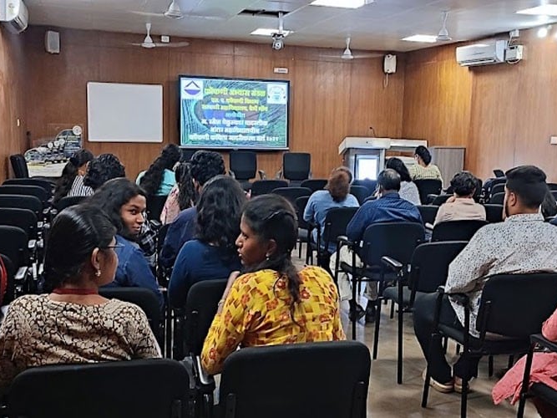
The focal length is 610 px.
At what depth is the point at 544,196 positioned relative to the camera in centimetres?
288

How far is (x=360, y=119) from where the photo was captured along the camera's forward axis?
12771 millimetres

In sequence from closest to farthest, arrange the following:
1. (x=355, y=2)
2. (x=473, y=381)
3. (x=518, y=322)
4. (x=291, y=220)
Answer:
(x=291, y=220), (x=518, y=322), (x=473, y=381), (x=355, y=2)

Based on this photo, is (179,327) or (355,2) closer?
(179,327)

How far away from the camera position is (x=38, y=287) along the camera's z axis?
12.1ft

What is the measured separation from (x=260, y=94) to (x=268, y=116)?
455 mm

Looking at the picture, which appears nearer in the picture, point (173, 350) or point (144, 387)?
point (144, 387)

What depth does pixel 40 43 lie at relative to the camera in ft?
34.5

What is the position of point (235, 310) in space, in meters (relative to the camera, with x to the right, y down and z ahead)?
(-0.14, 0.32, 1.90)

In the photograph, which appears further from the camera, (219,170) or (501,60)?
(501,60)

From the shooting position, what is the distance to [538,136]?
9.45 m

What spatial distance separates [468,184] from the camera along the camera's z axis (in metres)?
4.63

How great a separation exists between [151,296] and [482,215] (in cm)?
314

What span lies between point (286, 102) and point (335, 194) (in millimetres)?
6945

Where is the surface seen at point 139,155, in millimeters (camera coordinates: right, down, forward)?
(-2563, -996, 11300)

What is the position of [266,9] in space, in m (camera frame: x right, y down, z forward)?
(-0.17, -2.83, 8.65)

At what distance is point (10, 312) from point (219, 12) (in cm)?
781

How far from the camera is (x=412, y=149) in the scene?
11.8 m

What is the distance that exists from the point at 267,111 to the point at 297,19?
2.79 meters

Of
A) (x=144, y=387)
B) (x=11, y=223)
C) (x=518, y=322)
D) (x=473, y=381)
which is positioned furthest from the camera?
(x=11, y=223)

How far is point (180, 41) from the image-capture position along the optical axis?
11.3m

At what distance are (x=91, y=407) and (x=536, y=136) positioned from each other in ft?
30.4

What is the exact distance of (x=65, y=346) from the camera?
5.40ft
